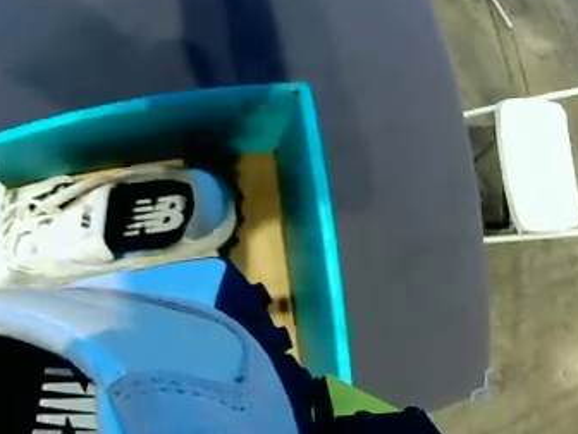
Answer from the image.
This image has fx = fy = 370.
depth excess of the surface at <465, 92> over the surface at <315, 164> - 1101mm.
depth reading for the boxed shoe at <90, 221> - 222mm.
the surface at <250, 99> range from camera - 225mm.
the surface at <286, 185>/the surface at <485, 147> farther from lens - The surface at <485, 147>.
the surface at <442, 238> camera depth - 389mm.
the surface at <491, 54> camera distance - 1364mm.
